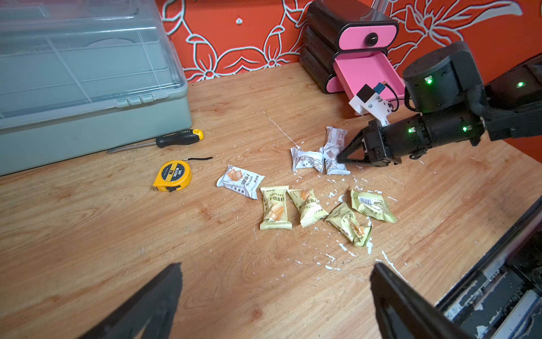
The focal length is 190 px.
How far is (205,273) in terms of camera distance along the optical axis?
28.2 centimetres

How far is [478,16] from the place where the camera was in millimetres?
546

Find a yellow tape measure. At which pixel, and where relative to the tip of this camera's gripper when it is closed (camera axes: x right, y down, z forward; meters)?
(173,175), offset (-0.189, -0.030, 0.263)

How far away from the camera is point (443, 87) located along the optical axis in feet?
0.773

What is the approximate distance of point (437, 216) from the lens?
0.361 meters

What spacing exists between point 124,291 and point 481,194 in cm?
66.6

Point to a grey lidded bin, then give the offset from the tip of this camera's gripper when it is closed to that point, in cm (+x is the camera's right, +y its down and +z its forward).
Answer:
[88, 73], offset (-29.7, -18.5, 20.8)

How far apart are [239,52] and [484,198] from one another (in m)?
0.724

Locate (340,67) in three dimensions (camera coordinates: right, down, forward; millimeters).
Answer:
(184, -247, 523)

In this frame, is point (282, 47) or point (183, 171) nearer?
point (183, 171)

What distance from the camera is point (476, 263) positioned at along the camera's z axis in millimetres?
312

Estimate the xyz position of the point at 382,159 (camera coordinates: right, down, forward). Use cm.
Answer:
(18.6, -0.8, 32.6)

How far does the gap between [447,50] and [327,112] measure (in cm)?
30.7

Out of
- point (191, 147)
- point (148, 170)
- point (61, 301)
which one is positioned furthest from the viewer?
point (191, 147)

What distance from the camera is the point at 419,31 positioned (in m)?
0.679

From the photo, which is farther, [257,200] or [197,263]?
[257,200]

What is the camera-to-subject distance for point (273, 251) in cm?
30.6

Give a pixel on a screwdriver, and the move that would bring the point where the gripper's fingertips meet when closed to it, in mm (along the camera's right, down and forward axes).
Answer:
[179,137], offset (-207, -105, 322)

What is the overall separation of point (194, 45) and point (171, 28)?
64 mm

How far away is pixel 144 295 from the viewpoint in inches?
2.92
